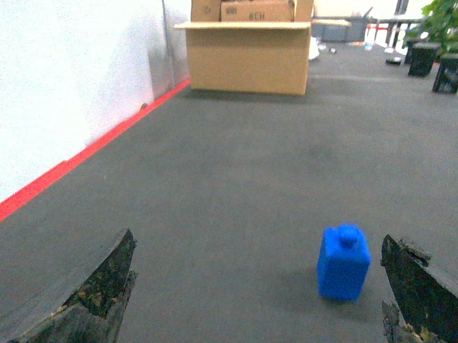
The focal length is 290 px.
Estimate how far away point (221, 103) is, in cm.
101.4
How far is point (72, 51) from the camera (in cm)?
66.3
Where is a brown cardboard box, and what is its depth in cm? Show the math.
Pixel: (273, 13)
Edges: (221, 11), (293, 11)
Span in pixels = 293 - 221 = 72 px
True span ~ 25.3 cm
Depth = focal length * true span / span in pixels = 290 * 25.3 / 72 = 101.9 cm
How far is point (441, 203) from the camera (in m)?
0.502
